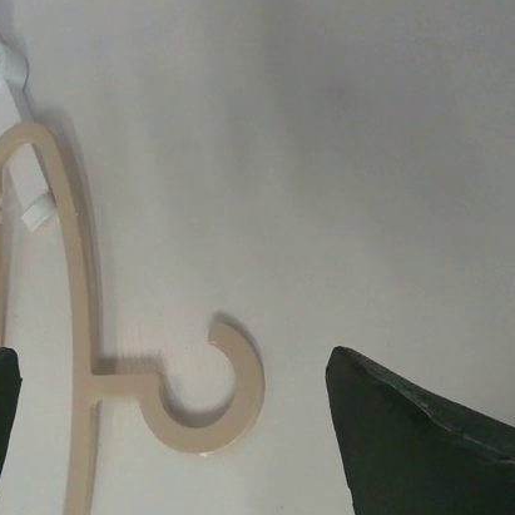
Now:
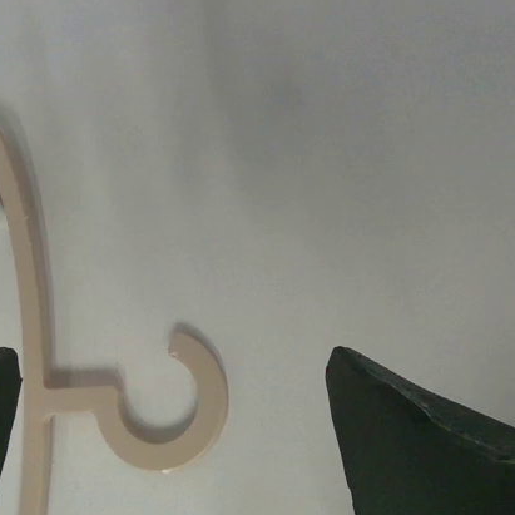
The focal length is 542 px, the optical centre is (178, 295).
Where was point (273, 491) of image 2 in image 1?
[307, 476]
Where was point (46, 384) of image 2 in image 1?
[94, 370]
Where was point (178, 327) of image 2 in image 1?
[218, 317]
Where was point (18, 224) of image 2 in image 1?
[69, 221]
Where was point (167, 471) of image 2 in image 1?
[205, 455]
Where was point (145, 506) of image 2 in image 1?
[184, 488]
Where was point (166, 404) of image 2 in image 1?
[205, 390]
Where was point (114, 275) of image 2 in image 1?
[158, 267]
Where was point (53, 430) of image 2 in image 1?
[99, 414]
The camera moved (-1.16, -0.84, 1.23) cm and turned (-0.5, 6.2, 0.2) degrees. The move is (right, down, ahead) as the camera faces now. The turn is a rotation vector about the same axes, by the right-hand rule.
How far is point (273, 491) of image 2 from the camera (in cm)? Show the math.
In image 1: (307, 476)
Lens distortion: small
With the camera's turn undone = (307, 476) rotated by (0.5, -6.2, -0.2) degrees = (247, 467)
Shift in x = 247 - 273 = -26 px
Pixels from centre = 247 - 178 = 69 px
Depth = (focal length * move right - pixels from centre * move ahead) / shift = (542 * (-1.16) - 69 * 1.23) / (-26) = (-628.72 - 84.87) / (-26) = -713.59 / (-26) = 27.4 cm
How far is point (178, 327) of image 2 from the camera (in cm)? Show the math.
In image 1: (218, 317)
Lens distortion: small
With the camera's turn undone = (218, 317) rotated by (0.5, -6.2, -0.2) degrees = (159, 312)
Shift in x = 159 - 178 = -19 px
Pixels from centre = 159 - 178 = -19 px
Depth = (focal length * move right - pixels from centre * move ahead) / shift = (542 * (-1.16) - (-19) * 1.23) / (-19) = (-628.72 - (-23.37)) / (-19) = -605.35 / (-19) = 31.9 cm
